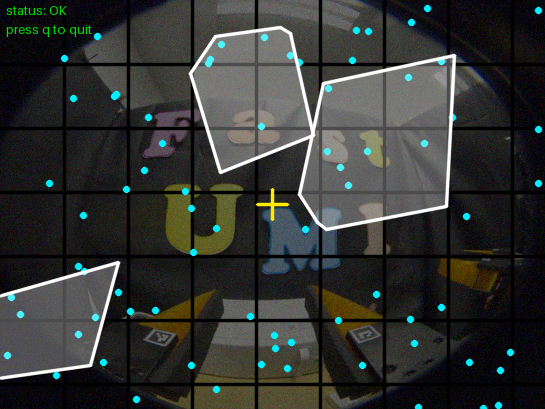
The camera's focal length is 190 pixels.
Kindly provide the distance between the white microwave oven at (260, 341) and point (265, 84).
260.8 centimetres
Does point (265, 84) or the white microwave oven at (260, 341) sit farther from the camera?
Point (265, 84)
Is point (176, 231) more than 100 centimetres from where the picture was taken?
No
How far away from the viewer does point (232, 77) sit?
171.0 centimetres
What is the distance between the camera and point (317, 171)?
84.8 centimetres
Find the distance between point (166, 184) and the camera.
72.0 centimetres
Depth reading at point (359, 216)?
81.7 centimetres
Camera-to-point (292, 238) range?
74.9 centimetres
